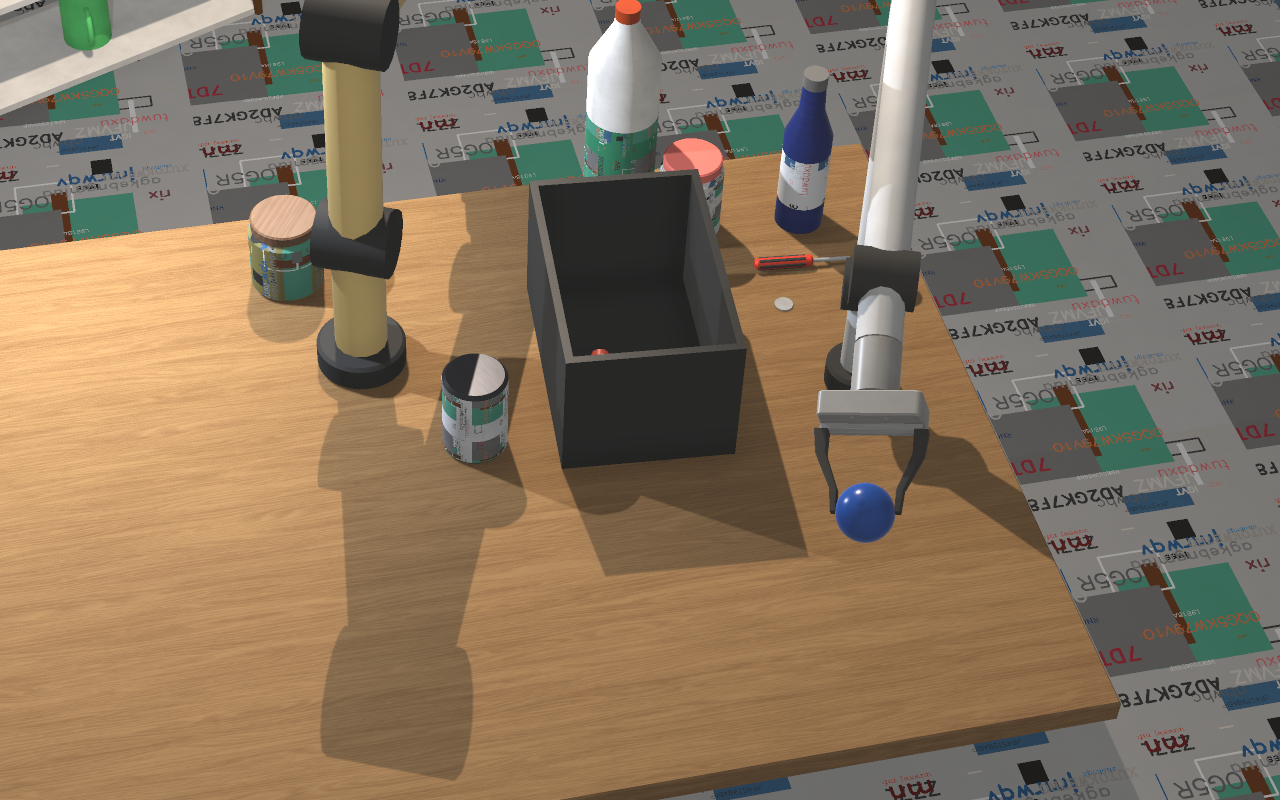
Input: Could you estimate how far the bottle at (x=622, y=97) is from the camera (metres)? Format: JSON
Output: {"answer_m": 3.0}
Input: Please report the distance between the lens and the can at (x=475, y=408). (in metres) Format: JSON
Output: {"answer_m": 2.8}
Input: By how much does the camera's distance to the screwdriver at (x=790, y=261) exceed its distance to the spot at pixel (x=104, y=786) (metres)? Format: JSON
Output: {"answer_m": 0.6}
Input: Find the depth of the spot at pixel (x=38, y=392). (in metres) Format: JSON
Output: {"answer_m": 2.9}
